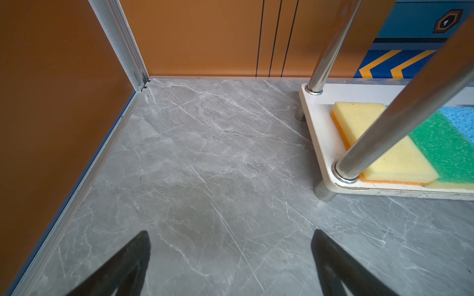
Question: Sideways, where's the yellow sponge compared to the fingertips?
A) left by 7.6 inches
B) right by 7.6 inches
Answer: B

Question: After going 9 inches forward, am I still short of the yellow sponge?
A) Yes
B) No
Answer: B

